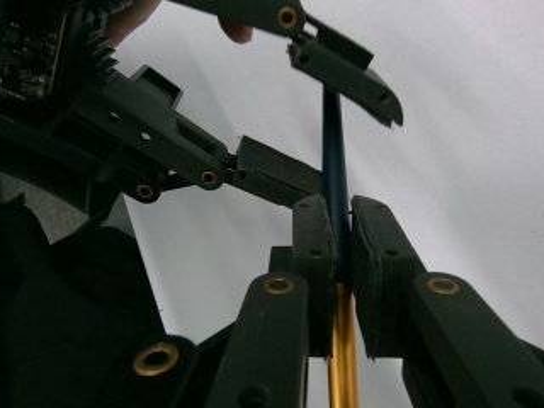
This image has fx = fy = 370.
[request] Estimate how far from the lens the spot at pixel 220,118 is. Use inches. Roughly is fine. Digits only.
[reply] 10
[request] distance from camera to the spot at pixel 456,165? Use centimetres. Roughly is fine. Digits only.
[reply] 19
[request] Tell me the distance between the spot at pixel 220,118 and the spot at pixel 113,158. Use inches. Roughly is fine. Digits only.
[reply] 6
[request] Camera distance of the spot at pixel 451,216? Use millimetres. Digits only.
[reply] 181
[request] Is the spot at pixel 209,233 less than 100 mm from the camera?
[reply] no
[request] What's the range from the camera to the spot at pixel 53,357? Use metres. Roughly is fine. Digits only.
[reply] 0.24
